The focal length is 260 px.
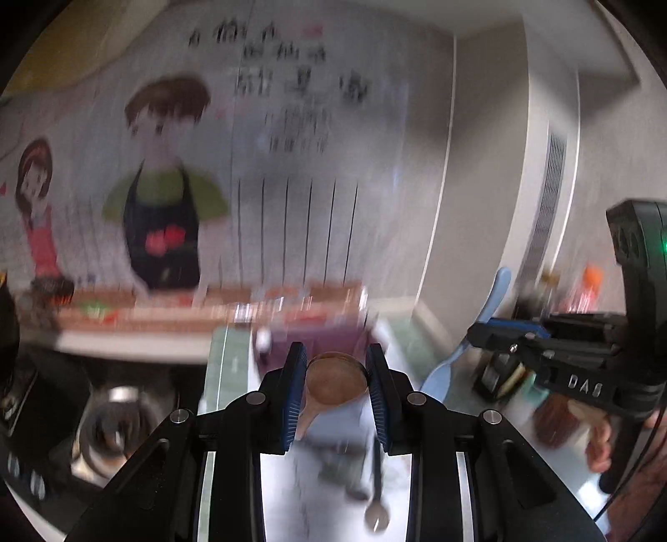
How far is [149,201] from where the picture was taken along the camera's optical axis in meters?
0.346

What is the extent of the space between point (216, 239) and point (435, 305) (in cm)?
45.8

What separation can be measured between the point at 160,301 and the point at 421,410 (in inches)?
20.99

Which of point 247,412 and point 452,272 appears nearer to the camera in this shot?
point 247,412

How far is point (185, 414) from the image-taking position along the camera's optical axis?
66 millimetres

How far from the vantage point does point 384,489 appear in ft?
0.855

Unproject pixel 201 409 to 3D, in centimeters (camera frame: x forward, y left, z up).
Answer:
(32.6, 20.8, -19.9)

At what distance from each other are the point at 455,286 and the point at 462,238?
0.311ft

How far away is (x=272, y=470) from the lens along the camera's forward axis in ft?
0.901

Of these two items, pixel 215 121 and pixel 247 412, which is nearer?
pixel 247 412

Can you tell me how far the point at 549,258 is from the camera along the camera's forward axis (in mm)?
371

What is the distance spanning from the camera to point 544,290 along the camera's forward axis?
30.0cm

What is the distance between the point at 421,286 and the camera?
574mm

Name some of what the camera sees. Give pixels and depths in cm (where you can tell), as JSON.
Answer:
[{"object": "gas stove", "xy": [108, 421]}, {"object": "brown wooden spoon", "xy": [335, 381], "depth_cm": 11.4}, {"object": "cartoon wall sticker", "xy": [162, 200], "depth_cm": 35.3}, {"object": "metal spoon", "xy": [377, 515]}]

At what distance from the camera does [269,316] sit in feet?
1.667

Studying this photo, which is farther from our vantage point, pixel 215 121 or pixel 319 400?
pixel 215 121

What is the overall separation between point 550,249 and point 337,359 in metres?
0.492

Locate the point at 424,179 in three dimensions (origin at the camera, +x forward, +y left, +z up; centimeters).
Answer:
(45.2, -17.5, 20.0)
